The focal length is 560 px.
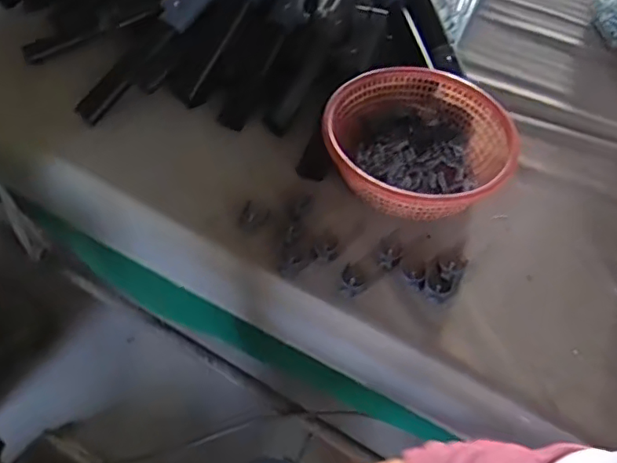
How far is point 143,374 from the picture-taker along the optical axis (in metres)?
1.459

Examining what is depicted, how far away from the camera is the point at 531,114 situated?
1.088 m

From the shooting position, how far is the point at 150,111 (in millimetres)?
1011

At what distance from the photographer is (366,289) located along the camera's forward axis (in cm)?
80.3

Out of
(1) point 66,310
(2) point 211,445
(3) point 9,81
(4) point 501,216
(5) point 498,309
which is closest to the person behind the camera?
(5) point 498,309

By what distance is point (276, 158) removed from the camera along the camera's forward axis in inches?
37.13

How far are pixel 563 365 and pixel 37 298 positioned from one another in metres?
1.364

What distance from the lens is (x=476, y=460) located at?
0.338 meters

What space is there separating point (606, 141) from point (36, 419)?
57.20 inches

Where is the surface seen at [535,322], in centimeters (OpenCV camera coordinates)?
(32.1, 12.8, 79.4)

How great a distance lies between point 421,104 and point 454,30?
270mm

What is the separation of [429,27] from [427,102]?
0.186 meters

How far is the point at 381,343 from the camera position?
0.797 m

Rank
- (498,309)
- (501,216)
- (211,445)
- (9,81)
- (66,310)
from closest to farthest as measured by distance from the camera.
(498,309) < (501,216) < (9,81) < (211,445) < (66,310)

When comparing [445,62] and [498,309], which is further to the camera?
[445,62]

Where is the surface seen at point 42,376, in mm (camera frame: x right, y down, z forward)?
(-707, 386, 1497)

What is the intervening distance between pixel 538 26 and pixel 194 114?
0.809 metres

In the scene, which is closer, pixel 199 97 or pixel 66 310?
pixel 199 97

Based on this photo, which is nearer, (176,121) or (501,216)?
(501,216)

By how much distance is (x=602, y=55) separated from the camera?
1128mm

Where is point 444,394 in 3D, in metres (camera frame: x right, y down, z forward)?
(0.192, 0.230, 0.793)

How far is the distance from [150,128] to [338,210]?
0.378m

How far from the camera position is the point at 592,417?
2.297ft
